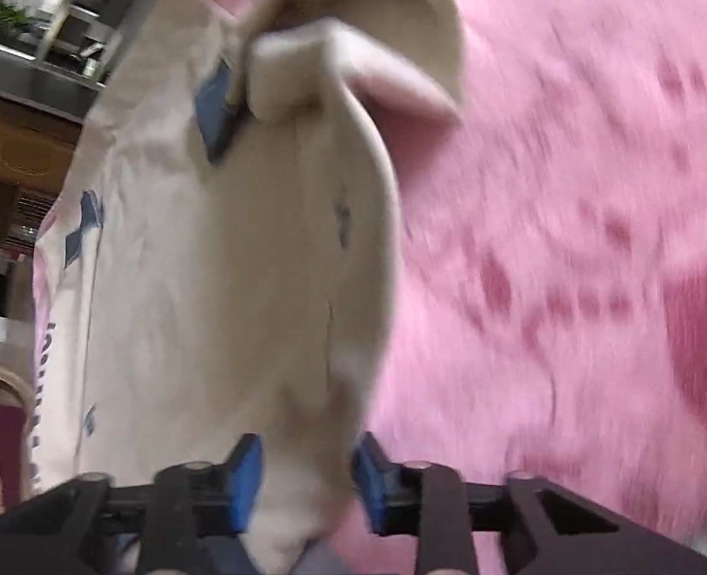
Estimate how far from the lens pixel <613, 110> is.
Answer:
Somewhere near 13.1 cm.
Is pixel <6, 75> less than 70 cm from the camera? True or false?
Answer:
false
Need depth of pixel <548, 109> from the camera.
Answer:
Looks like 14.7 cm.
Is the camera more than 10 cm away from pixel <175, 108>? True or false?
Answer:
true
